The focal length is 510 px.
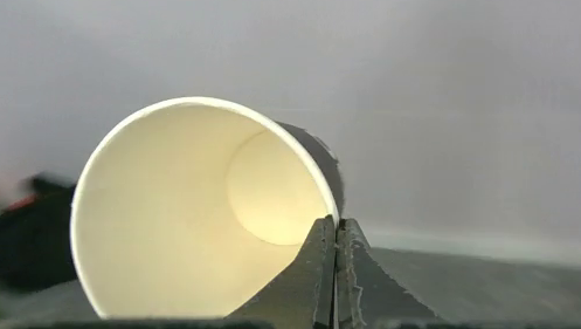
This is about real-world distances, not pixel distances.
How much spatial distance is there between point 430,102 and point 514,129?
0.101m

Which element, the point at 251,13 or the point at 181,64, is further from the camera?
the point at 181,64

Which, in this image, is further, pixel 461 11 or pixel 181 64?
pixel 181 64

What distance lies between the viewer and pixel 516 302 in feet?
2.087

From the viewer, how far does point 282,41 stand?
571 mm

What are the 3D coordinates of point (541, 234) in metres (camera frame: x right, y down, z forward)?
(0.347, 0.097, 0.663)

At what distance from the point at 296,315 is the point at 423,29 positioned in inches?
18.71

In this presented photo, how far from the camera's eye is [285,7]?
539mm

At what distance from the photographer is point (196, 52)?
622mm

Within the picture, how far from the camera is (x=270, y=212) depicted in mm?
230

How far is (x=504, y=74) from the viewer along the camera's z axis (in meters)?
0.510

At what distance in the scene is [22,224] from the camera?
87.6 centimetres

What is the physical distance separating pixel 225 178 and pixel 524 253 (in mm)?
591

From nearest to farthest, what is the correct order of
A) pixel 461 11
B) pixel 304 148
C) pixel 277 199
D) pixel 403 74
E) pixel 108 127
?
1. pixel 304 148
2. pixel 277 199
3. pixel 461 11
4. pixel 403 74
5. pixel 108 127

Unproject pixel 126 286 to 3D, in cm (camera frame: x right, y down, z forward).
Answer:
(-5.4, 4.1, 17.5)

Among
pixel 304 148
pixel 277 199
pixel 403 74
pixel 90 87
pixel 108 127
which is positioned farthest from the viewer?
pixel 108 127

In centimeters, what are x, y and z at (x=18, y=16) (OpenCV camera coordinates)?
(-33.7, -18.4, 66.8)

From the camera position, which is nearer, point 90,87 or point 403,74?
point 403,74

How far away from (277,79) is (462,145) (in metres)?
0.237

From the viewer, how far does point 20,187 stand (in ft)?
3.258

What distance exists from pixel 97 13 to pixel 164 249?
0.516 metres

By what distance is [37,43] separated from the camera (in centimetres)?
69.5

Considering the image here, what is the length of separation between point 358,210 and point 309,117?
179 millimetres
